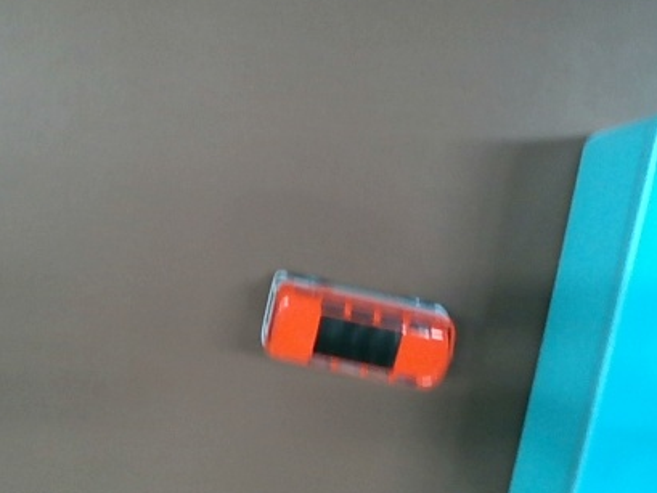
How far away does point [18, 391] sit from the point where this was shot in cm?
42.0 cm

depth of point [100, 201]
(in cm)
40.8 cm

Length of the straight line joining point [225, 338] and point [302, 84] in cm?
17.7 cm

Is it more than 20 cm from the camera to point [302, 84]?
yes

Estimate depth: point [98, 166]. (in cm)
40.5 cm

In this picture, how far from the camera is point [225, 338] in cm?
42.5 cm

